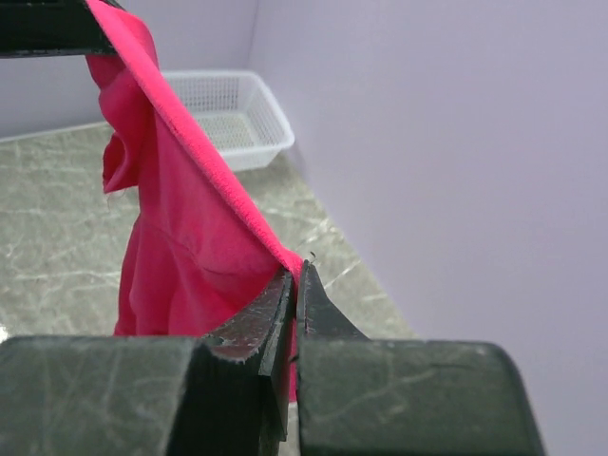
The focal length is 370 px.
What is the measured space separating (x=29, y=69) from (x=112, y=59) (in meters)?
0.694

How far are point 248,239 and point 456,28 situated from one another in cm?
48.7

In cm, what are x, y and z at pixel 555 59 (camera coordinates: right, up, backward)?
(27.9, 19.0, -42.3)

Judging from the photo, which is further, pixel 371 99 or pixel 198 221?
pixel 371 99

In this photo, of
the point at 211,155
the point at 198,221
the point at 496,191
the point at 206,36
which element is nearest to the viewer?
the point at 211,155

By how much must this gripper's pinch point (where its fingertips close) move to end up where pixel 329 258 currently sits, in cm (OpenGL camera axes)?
(4.3, -5.1, -64.7)

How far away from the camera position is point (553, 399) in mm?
554

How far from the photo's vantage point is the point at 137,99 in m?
0.198

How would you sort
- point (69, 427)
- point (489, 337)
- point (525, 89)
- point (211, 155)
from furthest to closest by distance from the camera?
1. point (489, 337)
2. point (525, 89)
3. point (211, 155)
4. point (69, 427)

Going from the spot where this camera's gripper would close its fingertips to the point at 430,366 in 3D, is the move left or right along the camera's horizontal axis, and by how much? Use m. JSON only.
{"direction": "right", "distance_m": 0.016}

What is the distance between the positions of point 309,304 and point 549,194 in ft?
1.590

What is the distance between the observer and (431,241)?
2.133 ft

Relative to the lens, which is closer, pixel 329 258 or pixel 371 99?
pixel 371 99

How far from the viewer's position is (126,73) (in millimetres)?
194

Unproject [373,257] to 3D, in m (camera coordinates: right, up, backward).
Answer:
(0.132, -0.067, -0.789)

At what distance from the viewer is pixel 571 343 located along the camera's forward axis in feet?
1.665

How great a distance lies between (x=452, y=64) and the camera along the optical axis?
52.2 cm

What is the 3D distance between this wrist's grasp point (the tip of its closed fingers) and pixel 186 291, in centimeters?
9.1

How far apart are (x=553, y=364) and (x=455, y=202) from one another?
27.3cm

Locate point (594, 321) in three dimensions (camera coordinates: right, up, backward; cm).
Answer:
(36.3, -12.3, -47.5)

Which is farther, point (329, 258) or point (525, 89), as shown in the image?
point (329, 258)

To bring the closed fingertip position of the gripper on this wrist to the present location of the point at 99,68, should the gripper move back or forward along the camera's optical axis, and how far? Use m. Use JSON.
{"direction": "forward", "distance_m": 0.056}

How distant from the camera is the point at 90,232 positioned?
678mm

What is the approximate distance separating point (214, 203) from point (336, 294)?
1.957 ft

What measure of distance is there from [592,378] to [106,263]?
2.518ft

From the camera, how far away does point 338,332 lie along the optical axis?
0.082m

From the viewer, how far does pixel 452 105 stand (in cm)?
54.1
